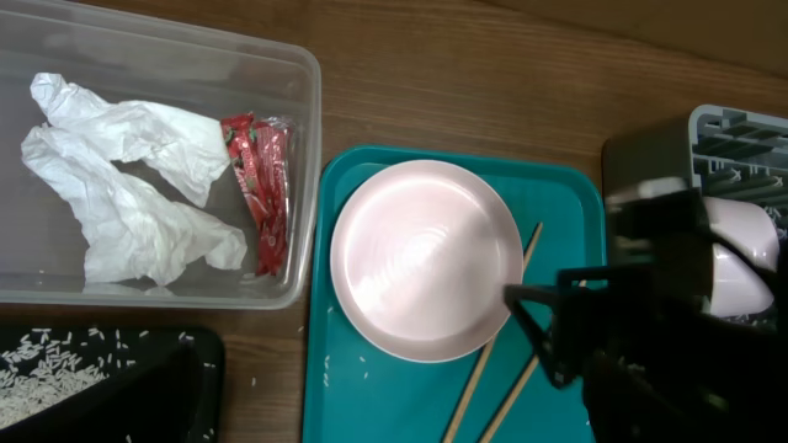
Relative to the end effector, the red wrapper near (259, 139) falls on the left.
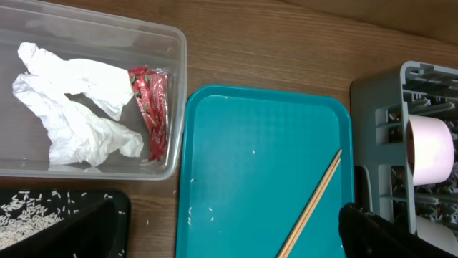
Relative to the end effector, the teal tray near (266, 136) falls on the right.
